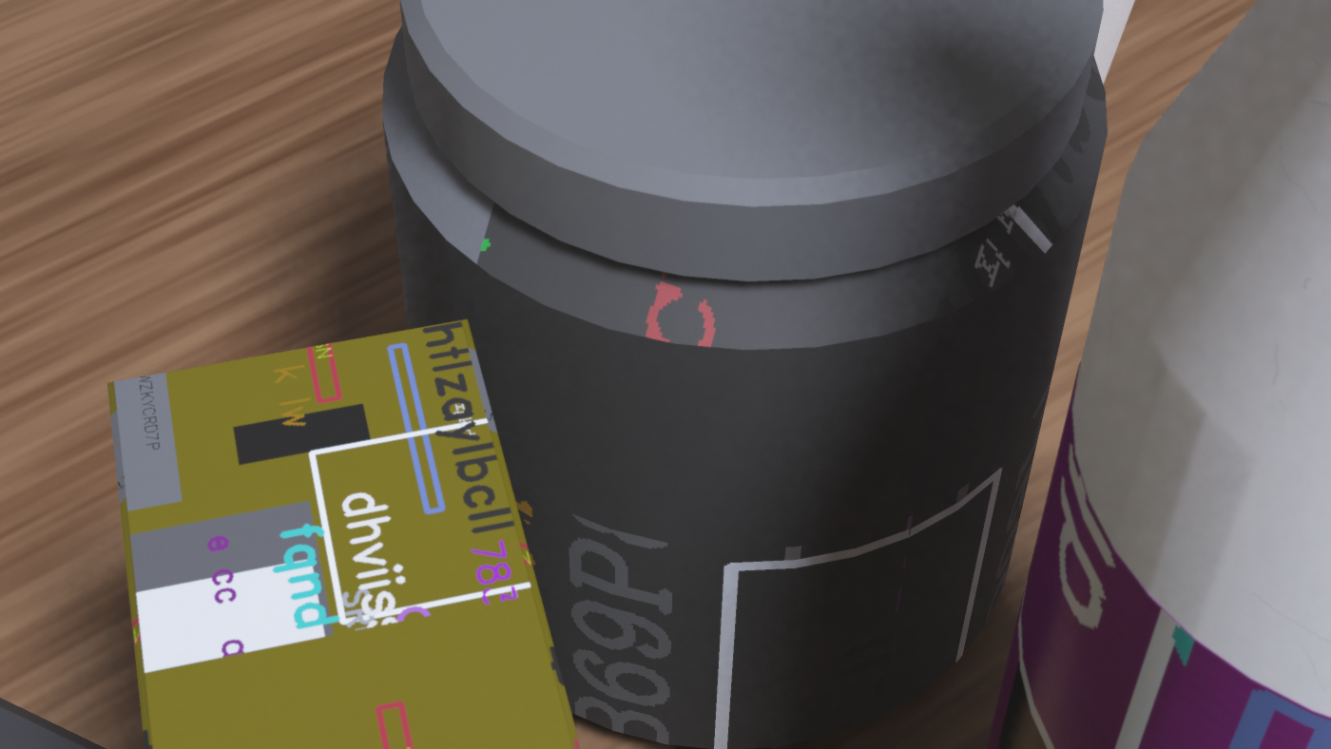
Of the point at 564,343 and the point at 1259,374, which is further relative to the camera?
the point at 564,343

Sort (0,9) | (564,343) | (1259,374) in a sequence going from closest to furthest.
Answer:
(1259,374) < (564,343) < (0,9)

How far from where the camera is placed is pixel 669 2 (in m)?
0.231

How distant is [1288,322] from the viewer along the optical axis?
14.5 cm

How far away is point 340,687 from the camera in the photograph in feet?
0.624

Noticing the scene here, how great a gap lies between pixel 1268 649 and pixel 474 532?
0.257 feet

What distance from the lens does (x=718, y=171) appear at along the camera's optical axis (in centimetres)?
21.2

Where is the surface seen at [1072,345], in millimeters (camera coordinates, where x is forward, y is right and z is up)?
(343, 68, 5)

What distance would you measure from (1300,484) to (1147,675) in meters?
0.032

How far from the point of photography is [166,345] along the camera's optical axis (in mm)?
341

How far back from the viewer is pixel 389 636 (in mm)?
194

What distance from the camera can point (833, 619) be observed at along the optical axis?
264mm

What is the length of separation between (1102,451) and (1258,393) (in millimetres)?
24

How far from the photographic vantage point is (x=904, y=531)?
25.5 cm

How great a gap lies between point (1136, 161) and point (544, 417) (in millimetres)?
94

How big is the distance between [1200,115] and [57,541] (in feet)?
0.694

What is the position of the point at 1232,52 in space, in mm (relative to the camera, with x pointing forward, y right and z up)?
(155, 43, 24)

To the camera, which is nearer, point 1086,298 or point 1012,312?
point 1012,312

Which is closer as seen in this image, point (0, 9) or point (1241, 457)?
point (1241, 457)

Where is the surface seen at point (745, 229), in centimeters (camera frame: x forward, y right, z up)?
(21.4, 0.8, 1.5)

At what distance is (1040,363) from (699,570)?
0.162ft

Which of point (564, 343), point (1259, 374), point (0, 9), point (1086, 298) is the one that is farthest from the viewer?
point (0, 9)

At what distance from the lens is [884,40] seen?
0.227 metres
